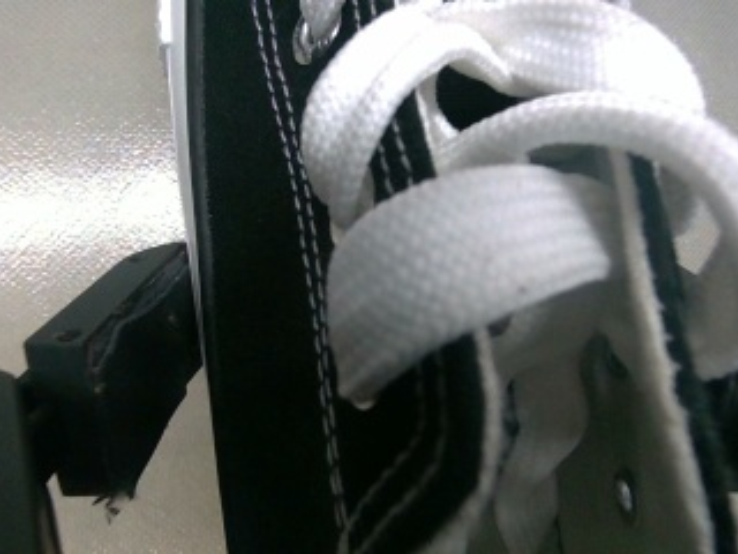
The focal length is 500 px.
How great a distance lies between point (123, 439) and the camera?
0.074 metres

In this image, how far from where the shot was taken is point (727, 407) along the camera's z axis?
7.3 centimetres

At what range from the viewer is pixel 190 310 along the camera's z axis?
9.0 centimetres

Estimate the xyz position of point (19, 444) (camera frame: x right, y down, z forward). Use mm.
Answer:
(-41, 20, 57)

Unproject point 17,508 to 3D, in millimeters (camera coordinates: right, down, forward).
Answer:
(-35, 23, 49)

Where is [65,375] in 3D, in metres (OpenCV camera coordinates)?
(-0.042, 0.014, 0.068)

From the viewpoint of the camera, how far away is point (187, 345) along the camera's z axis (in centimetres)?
9.0

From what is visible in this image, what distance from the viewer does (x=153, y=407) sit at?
81mm

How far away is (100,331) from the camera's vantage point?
71mm

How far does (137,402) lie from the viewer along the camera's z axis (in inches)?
3.02

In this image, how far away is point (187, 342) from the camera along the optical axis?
9.0 cm

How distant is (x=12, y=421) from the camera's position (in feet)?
0.198
